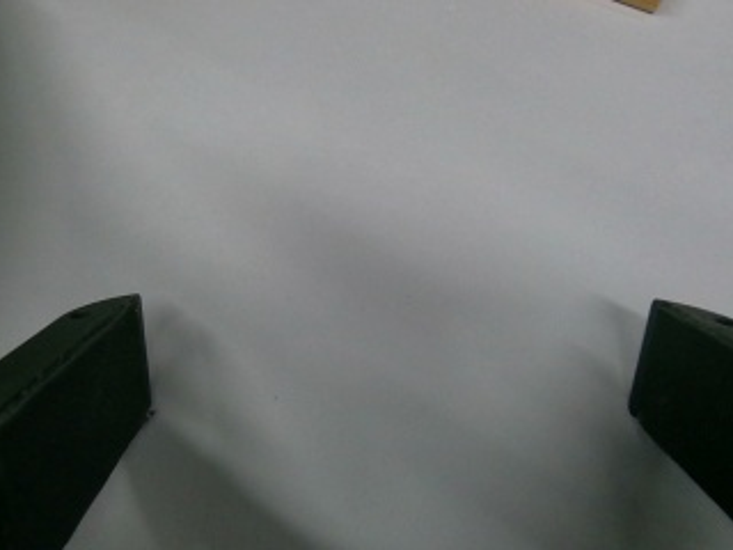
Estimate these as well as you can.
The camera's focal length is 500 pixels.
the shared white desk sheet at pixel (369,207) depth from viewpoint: 14.4 centimeters.
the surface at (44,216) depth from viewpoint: 13.8 centimeters.
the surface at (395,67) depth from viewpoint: 16.3 centimeters.
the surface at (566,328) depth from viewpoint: 13.3 centimeters.
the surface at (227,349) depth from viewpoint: 12.7 centimeters.
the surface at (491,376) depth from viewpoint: 12.8 centimeters.
